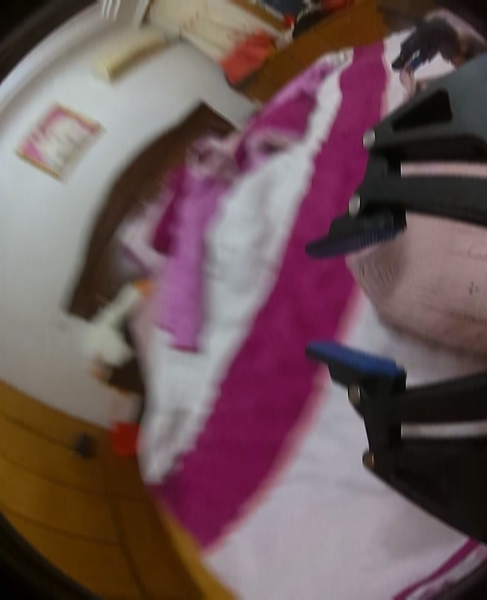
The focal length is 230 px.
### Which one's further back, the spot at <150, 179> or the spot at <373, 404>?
The spot at <150, 179>

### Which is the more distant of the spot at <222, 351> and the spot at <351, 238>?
The spot at <222, 351>

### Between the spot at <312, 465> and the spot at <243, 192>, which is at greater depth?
The spot at <243, 192>

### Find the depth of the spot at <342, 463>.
5.8 in

